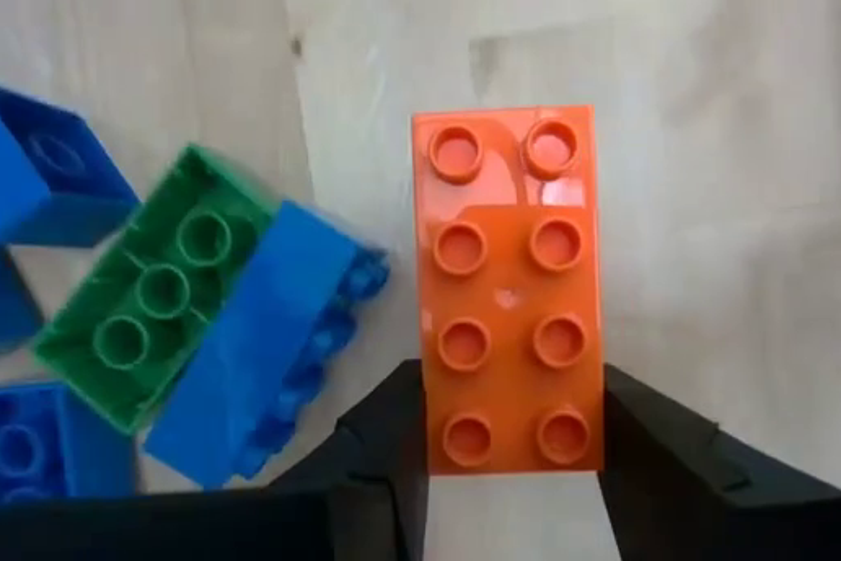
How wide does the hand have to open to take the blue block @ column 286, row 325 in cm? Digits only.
2.7

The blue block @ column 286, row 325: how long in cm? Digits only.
6.0

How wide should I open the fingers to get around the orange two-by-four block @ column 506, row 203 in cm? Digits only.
3.1

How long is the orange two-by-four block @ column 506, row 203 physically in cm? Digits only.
6.3

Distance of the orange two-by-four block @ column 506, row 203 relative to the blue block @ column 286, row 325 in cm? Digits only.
5.2

